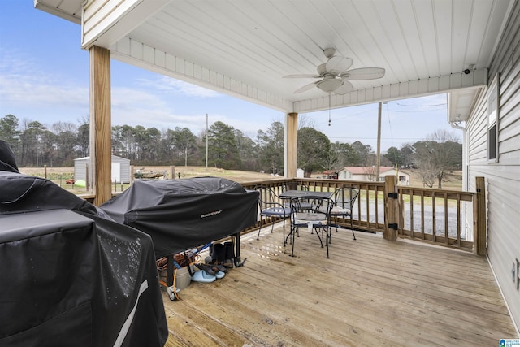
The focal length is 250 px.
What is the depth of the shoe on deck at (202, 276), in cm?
279.9
